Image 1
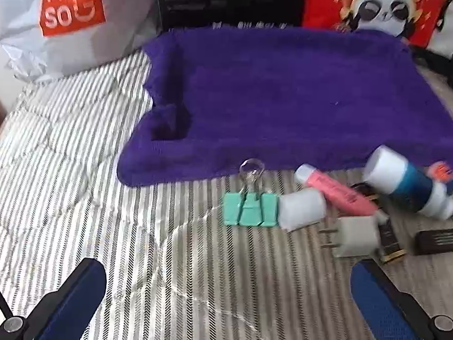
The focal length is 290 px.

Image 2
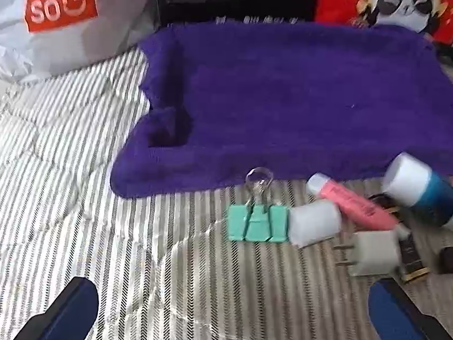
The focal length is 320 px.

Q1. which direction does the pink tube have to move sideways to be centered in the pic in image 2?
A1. left

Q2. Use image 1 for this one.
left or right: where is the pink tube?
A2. right

